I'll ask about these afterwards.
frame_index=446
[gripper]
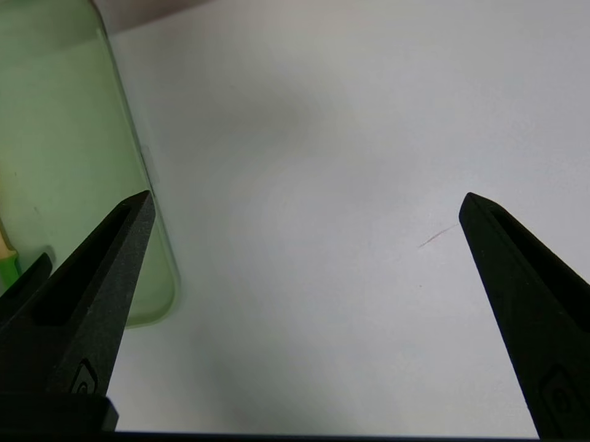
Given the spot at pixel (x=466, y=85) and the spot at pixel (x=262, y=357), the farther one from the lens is the spot at pixel (x=262, y=357).
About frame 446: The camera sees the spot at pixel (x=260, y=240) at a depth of 0.311 meters.
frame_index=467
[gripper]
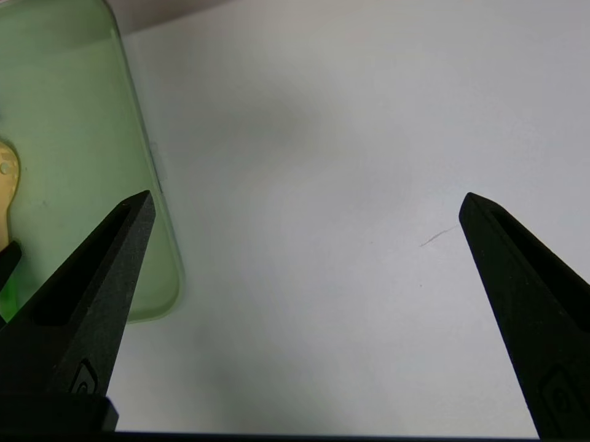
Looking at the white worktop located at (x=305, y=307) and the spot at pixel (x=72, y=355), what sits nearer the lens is the spot at pixel (x=72, y=355).
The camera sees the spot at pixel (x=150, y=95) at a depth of 0.304 meters.
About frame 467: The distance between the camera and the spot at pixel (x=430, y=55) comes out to 0.286 meters.
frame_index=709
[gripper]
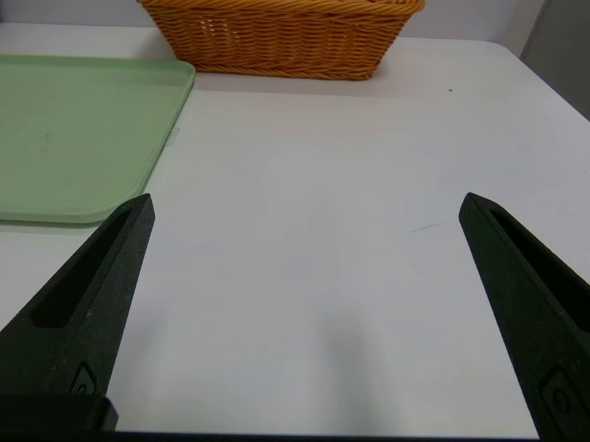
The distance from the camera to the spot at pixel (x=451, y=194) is 0.296 meters.
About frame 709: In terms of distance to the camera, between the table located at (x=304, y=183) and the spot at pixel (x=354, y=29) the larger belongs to the spot at pixel (x=354, y=29).
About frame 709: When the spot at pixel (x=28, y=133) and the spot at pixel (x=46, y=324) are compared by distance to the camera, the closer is the spot at pixel (x=46, y=324).
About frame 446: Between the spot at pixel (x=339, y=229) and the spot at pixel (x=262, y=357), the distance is 0.127 meters.
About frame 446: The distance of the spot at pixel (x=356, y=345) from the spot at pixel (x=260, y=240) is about 0.114 meters.
